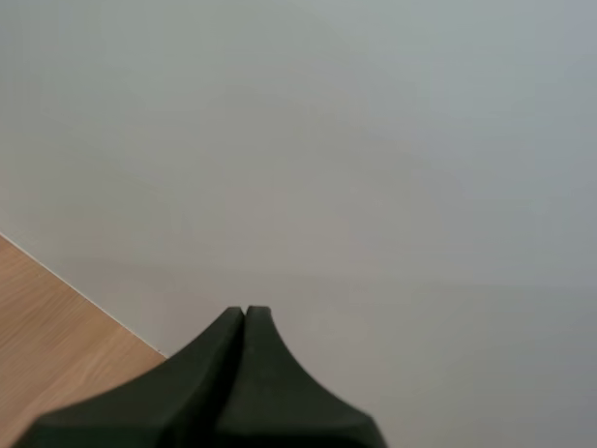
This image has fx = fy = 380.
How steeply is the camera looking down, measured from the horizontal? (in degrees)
35
